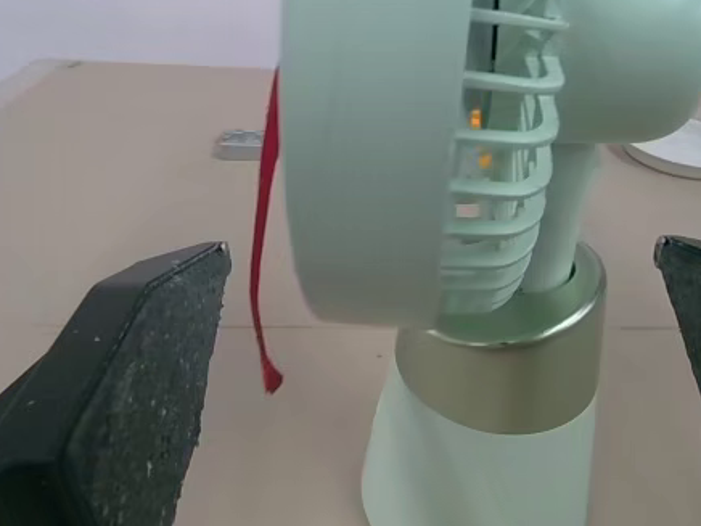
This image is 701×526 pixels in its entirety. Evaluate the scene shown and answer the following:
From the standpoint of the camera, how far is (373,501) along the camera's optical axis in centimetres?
21.7

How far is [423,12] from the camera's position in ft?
0.224

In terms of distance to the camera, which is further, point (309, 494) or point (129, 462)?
point (309, 494)

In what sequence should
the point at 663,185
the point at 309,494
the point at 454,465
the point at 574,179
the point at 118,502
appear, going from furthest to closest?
the point at 663,185
the point at 309,494
the point at 454,465
the point at 574,179
the point at 118,502

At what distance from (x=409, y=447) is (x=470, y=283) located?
0.099 meters

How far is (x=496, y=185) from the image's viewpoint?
0.305 feet

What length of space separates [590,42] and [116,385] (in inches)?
3.85

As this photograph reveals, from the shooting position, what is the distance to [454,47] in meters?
0.069

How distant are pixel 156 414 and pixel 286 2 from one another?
0.048 meters

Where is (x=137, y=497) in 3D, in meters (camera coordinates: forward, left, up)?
(0.071, 0.022, -0.024)

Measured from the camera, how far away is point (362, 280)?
94mm

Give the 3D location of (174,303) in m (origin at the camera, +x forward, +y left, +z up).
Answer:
(0.082, 0.022, -0.005)

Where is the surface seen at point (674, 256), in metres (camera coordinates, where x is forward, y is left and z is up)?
(0.095, -0.050, 0.001)

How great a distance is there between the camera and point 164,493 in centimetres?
7.7

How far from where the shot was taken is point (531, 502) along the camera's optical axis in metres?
0.185

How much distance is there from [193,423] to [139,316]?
21 millimetres

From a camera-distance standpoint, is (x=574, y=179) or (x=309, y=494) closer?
(x=574, y=179)

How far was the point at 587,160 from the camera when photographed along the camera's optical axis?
142 millimetres

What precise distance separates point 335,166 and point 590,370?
0.412 feet

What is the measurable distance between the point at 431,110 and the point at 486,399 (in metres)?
0.112

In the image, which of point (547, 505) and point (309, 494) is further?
point (309, 494)

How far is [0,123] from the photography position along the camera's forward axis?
511 mm

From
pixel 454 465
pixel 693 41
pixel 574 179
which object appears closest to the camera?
pixel 693 41
